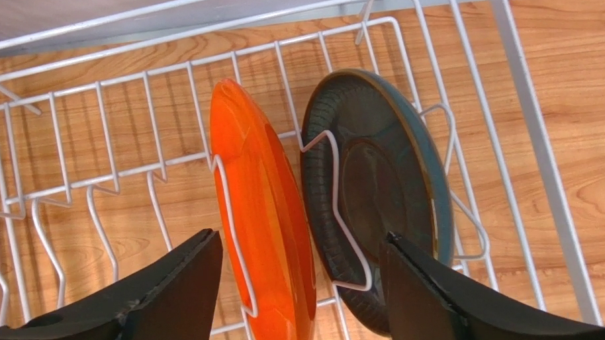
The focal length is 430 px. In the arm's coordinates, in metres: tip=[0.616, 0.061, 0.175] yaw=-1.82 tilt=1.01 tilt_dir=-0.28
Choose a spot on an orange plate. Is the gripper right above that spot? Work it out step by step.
Orange plate: at (269, 216)
Spot straight below the gripper: (295, 239)
Gap right in the image ≈ -0.010 m
Gap up in the image ≈ 0.009 m
Image right, in the arm's axes = (cos(yaw), sin(yaw)) = (cos(-1.82), sin(-1.82)) = (-0.247, -0.969)
Image up, in the arm's axes = (-sin(yaw), cos(yaw)) = (0.969, -0.247)
Move = gap right × image right + gap up × image up = -0.010 × (-0.247, -0.969) + 0.009 × (0.969, -0.247) = (0.011, 0.007) m
Goal = tip + move = (0.616, 0.061) + (0.011, 0.007) = (0.627, 0.068) m
Distance to move = √(0.011² + 0.007²) = 0.013 m
Lined up (within 0.02 m)? 0.013 < 0.02, so yes
